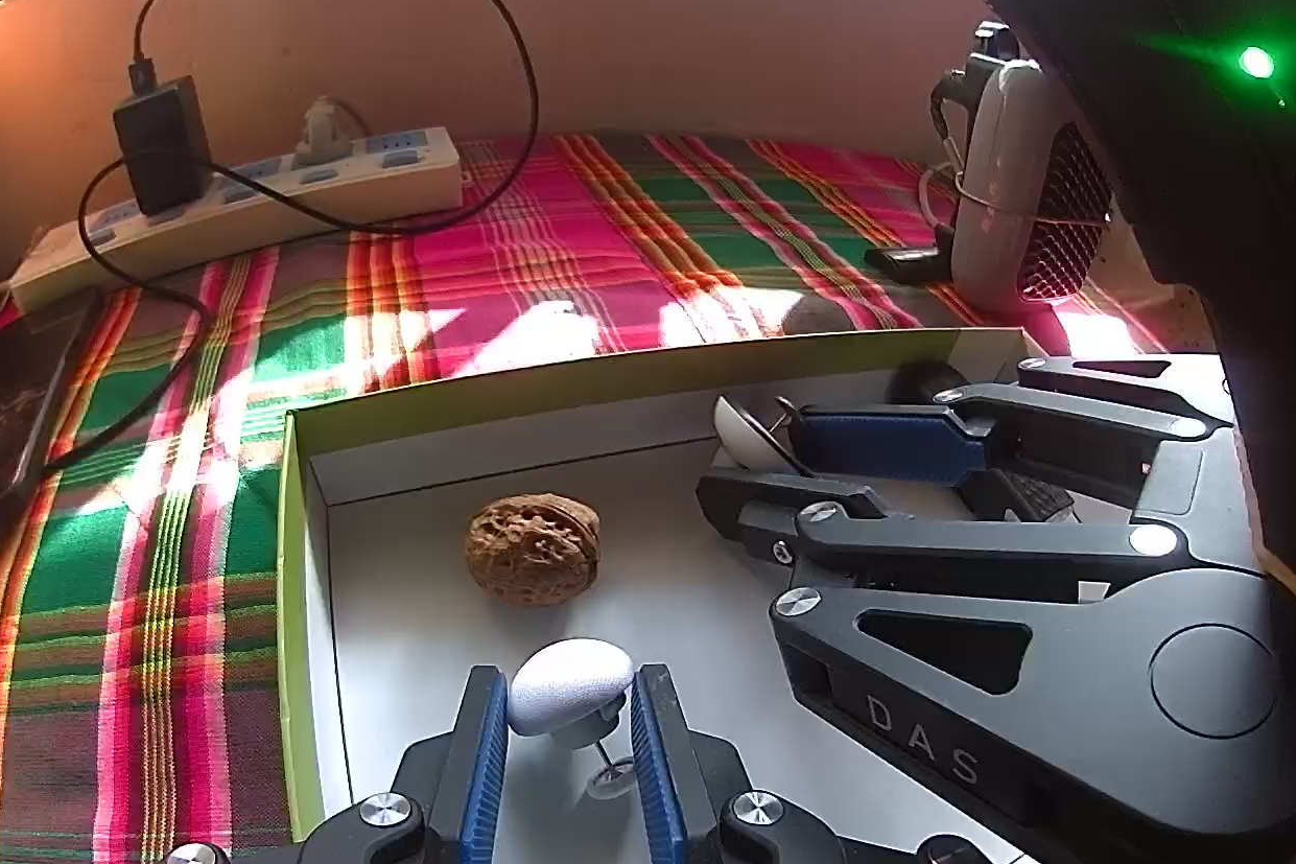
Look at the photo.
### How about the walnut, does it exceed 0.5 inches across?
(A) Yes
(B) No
A

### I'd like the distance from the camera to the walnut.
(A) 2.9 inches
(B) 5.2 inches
B

